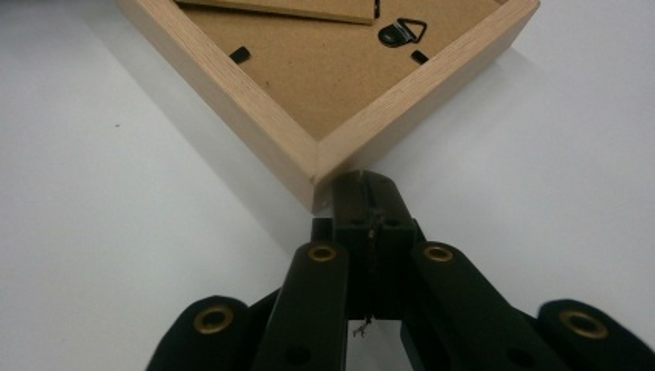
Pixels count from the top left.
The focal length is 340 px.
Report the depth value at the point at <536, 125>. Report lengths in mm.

141

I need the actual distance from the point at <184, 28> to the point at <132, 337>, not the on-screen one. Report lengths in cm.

8.9

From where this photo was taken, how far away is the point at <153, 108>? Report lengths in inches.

5.1

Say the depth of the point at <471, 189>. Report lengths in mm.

126

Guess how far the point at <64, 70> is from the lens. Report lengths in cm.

13.3

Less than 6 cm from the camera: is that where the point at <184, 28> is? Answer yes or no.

no

